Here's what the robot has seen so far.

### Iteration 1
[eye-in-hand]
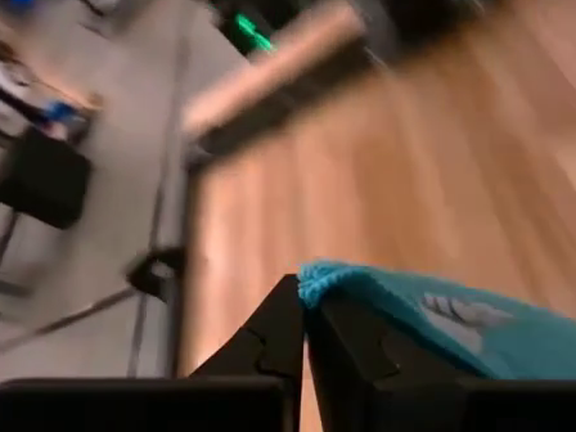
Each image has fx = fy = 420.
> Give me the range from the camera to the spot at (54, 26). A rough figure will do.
About 5.0 m.
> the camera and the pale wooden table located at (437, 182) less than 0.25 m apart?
No.
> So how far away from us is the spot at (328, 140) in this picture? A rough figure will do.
About 0.5 m.

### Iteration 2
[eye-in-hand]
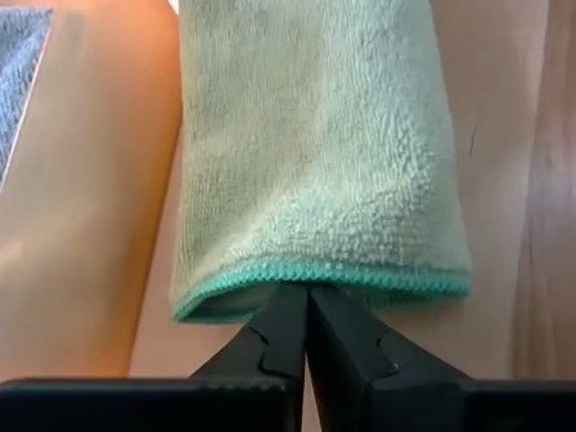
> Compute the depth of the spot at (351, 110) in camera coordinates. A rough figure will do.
About 0.1 m.
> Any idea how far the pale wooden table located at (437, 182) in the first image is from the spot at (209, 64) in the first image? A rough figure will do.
About 2.7 m.
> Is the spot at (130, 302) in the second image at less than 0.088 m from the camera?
No.
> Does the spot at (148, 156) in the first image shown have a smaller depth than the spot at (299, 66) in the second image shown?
No.
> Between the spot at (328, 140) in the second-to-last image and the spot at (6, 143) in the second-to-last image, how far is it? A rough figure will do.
About 3.7 m.
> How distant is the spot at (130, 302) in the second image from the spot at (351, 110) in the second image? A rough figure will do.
About 0.1 m.
